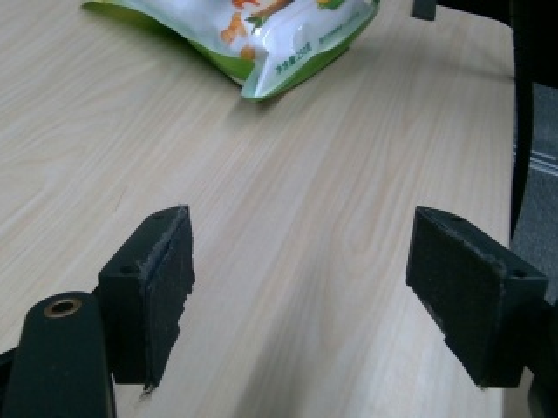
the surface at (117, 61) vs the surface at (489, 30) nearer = the surface at (117, 61)
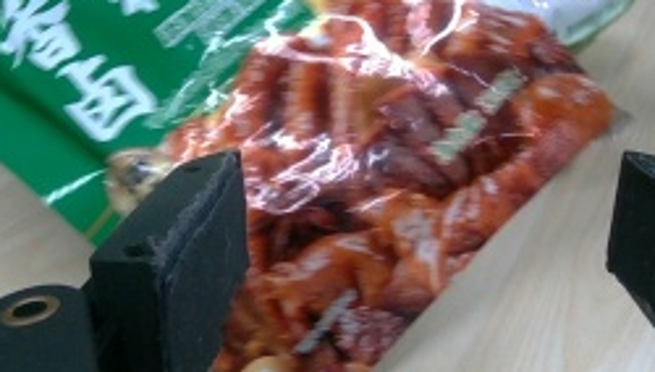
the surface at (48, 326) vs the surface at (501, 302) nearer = the surface at (48, 326)
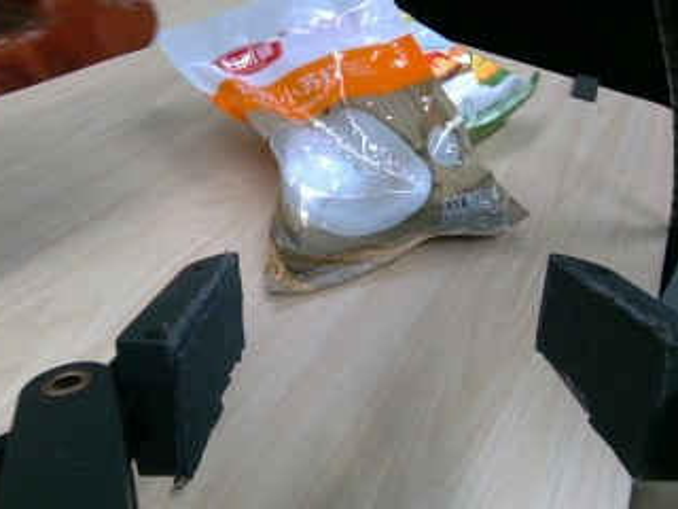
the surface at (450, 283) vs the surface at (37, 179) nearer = the surface at (450, 283)
